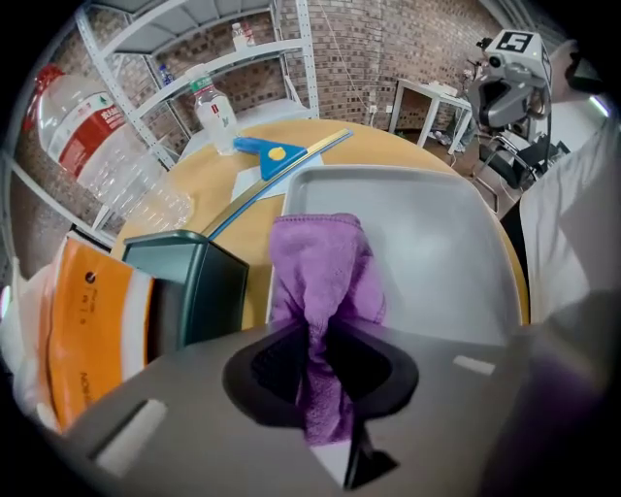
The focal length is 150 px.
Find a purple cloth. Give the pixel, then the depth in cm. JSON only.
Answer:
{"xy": [326, 278], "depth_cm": 9.7}

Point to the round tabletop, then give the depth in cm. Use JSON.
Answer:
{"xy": [193, 183], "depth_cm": 24.5}

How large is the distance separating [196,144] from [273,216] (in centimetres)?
107.8

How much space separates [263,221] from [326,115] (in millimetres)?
1609

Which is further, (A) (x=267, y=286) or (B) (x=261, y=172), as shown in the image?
(B) (x=261, y=172)

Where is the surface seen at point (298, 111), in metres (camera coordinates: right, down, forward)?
(-0.087, -0.813, 0.683)

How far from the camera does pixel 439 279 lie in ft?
0.367

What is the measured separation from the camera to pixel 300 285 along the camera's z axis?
0.099m

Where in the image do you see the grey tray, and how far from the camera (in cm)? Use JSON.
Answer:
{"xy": [437, 232], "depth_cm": 13.1}

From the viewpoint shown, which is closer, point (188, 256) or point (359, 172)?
point (188, 256)

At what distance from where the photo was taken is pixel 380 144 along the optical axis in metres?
0.232

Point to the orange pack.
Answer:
[92,330]

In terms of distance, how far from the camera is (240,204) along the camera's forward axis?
18.4 centimetres

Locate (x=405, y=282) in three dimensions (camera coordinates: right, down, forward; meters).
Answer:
(0.082, 0.032, 0.115)

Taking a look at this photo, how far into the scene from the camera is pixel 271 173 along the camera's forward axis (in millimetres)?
194

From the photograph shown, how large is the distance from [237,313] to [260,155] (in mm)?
218

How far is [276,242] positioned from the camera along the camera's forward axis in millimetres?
106

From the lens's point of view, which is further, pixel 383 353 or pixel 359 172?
pixel 359 172

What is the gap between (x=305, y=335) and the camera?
0.090 meters

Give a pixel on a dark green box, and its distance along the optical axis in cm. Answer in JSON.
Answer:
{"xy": [193, 281], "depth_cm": 7.9}

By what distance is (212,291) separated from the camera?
94 millimetres

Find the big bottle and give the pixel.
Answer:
[102, 147]

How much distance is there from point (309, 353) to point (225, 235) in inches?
6.50
